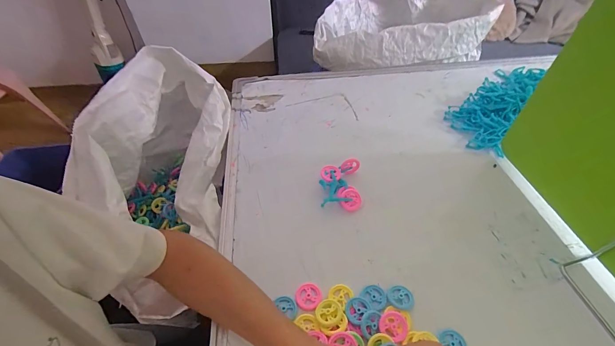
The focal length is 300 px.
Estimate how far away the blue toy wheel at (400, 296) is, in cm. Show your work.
Endpoints: (386, 298), (413, 298)
Real span ≈ 3.0 cm
Span in pixels = 413 - 386 = 27 px
Depth = focal length * real span / span in pixels = 300 * 3.0 / 27 = 33.3 cm
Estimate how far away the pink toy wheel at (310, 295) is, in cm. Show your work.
Endpoints: (308, 282), (308, 311)
Real span ≈ 3.3 cm
Span in pixels = 311 - 282 = 29 px
Depth = focal length * real span / span in pixels = 300 * 3.3 / 29 = 34.1 cm
